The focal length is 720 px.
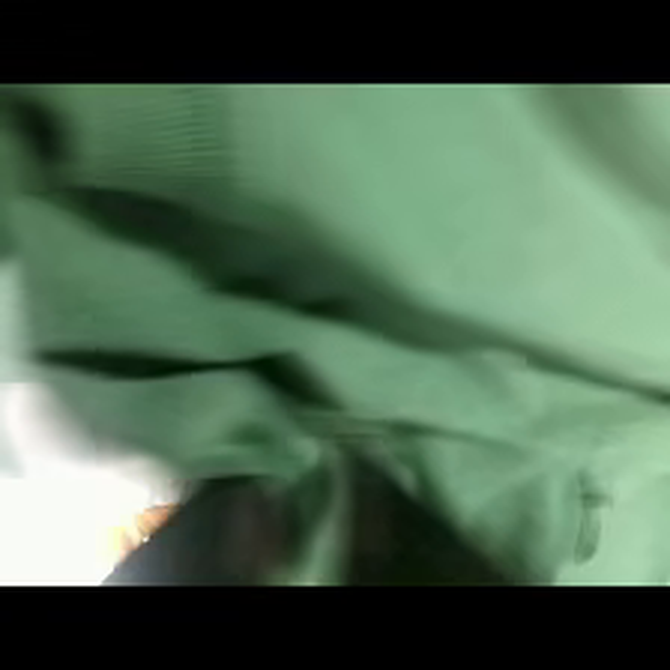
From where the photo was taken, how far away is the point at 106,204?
13.9 centimetres

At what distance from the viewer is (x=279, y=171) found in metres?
0.158

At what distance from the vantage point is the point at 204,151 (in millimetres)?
145

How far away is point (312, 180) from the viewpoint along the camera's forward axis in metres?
0.164

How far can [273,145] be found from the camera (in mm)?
154

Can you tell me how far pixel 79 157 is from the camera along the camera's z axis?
5.22 inches

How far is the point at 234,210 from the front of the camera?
155 mm

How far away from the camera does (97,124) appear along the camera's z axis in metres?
0.131

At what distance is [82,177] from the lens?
0.135 m
